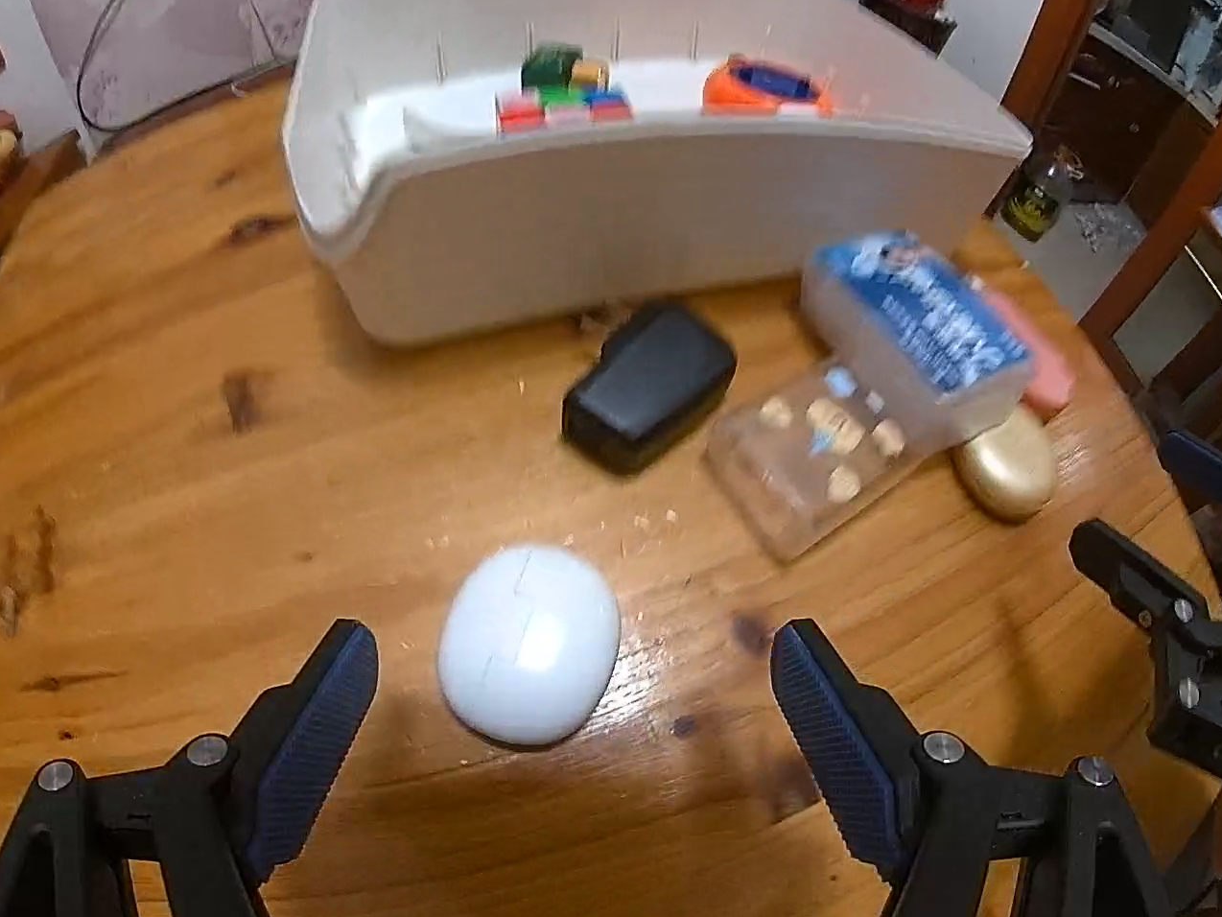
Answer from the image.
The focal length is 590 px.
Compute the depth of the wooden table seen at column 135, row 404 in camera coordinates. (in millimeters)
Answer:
197 millimeters
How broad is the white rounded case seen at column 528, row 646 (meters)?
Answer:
0.045 meters
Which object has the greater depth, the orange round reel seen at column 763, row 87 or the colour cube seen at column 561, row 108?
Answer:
the orange round reel
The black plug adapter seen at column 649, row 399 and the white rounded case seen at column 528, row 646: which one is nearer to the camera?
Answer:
the white rounded case
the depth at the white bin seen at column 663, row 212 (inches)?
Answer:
6.9 inches
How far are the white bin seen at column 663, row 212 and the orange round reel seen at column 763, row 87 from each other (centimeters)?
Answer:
16.4 centimeters
